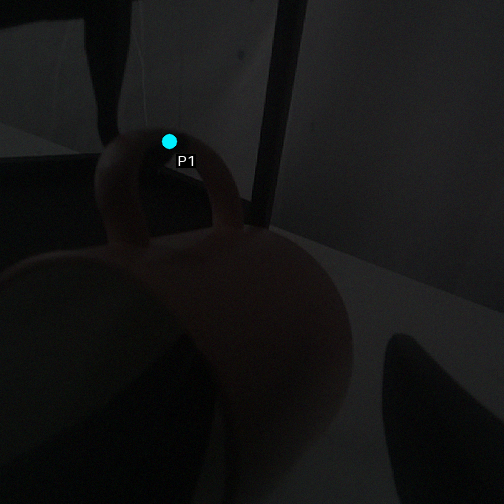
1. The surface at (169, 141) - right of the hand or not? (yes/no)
No.
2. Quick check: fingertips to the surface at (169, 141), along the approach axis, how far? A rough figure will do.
3 centimetres.
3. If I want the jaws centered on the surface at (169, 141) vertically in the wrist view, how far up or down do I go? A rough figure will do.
5 centimetres up.
